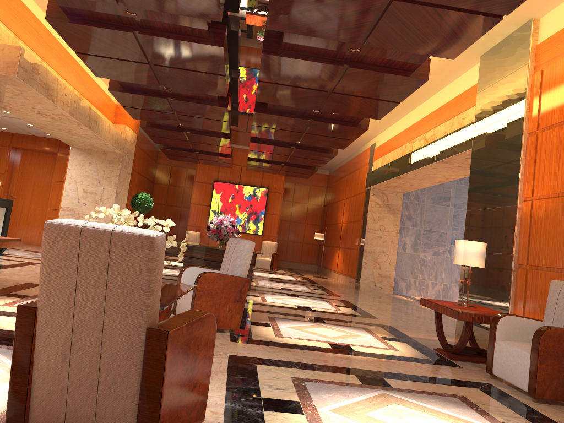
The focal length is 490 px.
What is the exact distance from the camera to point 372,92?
7.04 m

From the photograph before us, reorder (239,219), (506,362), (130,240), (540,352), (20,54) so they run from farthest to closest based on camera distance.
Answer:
(239,219) > (20,54) > (506,362) > (540,352) > (130,240)

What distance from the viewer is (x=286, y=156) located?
1315 cm

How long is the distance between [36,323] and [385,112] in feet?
22.0

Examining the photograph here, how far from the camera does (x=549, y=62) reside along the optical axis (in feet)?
19.0

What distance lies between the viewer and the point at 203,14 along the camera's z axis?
521 cm

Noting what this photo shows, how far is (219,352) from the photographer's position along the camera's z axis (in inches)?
162

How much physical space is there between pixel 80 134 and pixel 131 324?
9546 millimetres

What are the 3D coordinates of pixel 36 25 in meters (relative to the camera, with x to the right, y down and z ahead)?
(-3.88, -2.64, 7.71)

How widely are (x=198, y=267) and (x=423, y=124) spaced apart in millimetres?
6102

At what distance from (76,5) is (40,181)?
9770mm

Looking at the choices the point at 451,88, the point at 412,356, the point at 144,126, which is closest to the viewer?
the point at 412,356

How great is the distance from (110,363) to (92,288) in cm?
32

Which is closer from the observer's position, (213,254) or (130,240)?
(130,240)

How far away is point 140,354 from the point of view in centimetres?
200

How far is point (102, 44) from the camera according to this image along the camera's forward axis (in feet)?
21.4

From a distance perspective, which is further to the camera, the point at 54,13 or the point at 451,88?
the point at 451,88

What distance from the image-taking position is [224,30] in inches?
240

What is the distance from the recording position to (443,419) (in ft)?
10.2

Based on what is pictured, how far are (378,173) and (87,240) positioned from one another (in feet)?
35.2

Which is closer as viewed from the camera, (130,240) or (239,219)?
(130,240)

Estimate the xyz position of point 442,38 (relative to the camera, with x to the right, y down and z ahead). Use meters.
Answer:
(1.66, -1.59, 5.05)

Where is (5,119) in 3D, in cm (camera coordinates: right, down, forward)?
(-631, -164, 1112)
